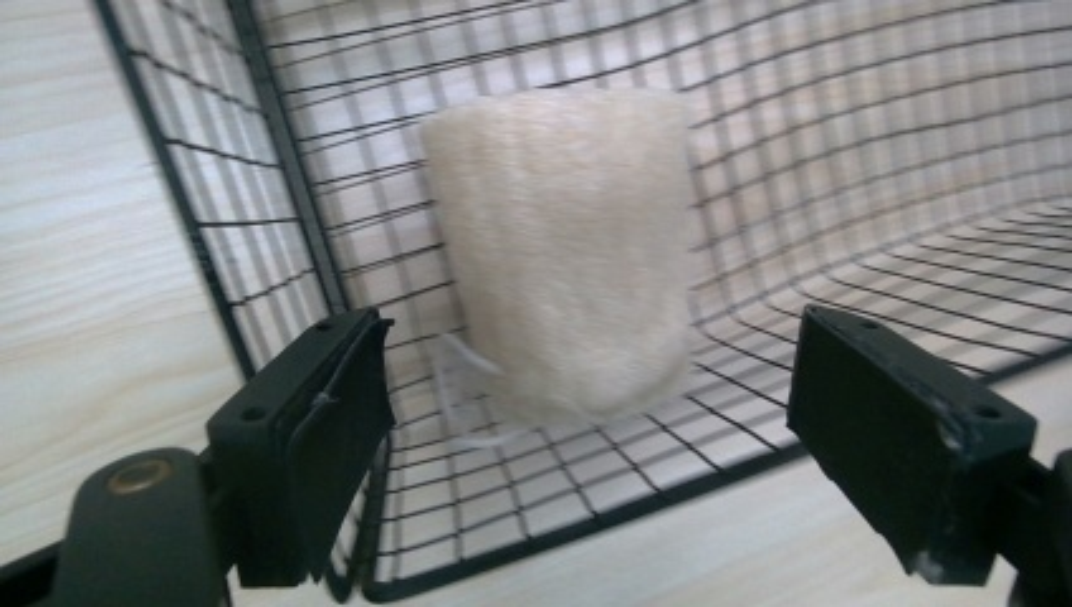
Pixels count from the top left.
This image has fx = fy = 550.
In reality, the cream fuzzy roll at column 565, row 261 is 5.8cm wide.
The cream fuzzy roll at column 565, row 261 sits 11.6cm from the camera.
